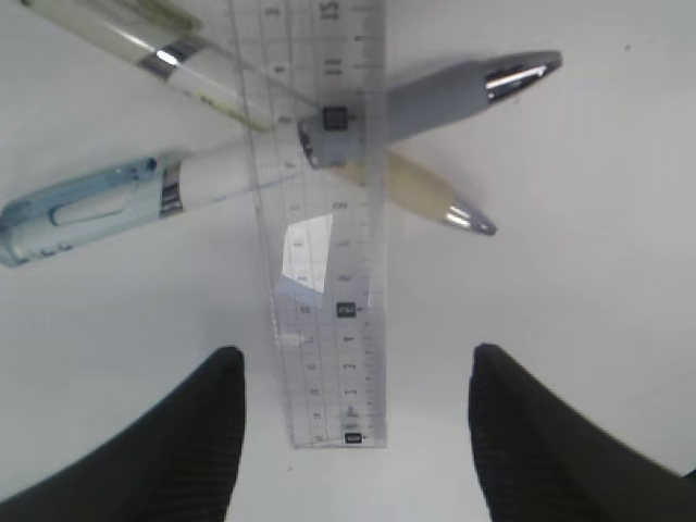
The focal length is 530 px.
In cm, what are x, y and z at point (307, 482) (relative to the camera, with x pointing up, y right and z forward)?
(-7.5, -1.3, 17.0)

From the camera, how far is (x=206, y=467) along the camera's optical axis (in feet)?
0.301

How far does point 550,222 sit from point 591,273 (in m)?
0.020

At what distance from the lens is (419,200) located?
0.450 ft

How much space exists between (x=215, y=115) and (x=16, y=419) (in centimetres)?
10.6

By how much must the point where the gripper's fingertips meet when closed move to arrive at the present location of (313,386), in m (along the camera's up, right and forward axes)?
(-0.010, -0.013, 0.036)

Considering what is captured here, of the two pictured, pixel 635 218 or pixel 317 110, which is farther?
pixel 635 218

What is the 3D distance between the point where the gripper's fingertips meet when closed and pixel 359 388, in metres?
0.036

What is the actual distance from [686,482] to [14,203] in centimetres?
14.5

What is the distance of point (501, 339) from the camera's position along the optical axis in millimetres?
157

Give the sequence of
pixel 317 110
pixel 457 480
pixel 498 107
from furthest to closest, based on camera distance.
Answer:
pixel 457 480, pixel 498 107, pixel 317 110

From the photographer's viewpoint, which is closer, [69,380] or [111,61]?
[111,61]

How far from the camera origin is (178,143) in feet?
0.439

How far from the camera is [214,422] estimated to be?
9.6 centimetres

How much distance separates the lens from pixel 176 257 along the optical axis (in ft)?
0.468

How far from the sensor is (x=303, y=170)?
0.391 feet

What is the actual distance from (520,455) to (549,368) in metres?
0.078

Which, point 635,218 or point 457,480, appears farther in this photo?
point 457,480

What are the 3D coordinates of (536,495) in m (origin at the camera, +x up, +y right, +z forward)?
(-0.039, 0.029, 0.084)

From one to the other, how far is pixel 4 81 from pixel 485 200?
121 mm

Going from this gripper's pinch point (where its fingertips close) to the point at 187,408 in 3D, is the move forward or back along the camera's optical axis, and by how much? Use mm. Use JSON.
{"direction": "back", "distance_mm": 31}

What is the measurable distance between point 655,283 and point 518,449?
89 mm

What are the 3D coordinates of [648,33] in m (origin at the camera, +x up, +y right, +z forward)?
(0.051, 0.073, 0.131)

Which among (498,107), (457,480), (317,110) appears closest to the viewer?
(317,110)

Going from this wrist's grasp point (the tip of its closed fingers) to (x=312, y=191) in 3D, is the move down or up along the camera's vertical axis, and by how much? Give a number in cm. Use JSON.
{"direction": "up", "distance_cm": 4.4}

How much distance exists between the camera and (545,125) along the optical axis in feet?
0.450

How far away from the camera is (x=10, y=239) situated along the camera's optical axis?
132 mm
